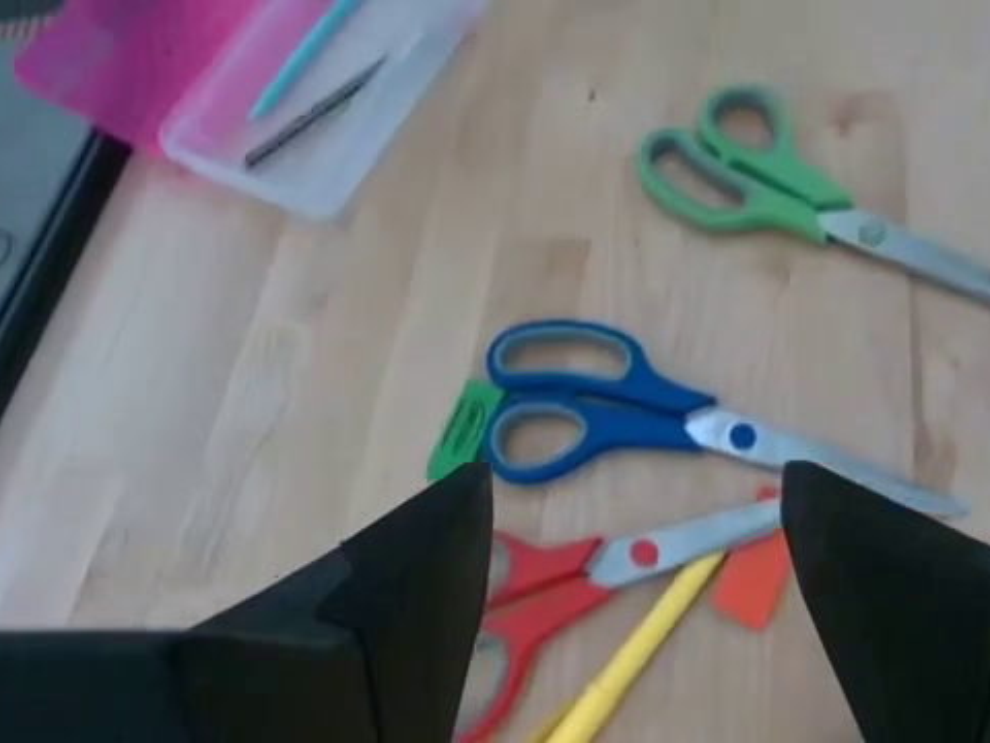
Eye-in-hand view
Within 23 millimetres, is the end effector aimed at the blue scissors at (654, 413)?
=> no
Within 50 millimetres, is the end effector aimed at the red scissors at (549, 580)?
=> no
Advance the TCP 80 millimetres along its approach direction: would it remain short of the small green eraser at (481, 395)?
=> yes
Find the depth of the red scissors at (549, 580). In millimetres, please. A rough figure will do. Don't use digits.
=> two hundred fifty-four millimetres
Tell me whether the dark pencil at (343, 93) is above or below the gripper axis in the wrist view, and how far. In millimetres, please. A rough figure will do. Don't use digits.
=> up by eighty millimetres
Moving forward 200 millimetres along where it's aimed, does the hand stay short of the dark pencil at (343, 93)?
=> yes
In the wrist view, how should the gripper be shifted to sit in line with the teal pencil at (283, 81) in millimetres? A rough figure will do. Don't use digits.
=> left by two hundred two millimetres / up by eighty-nine millimetres
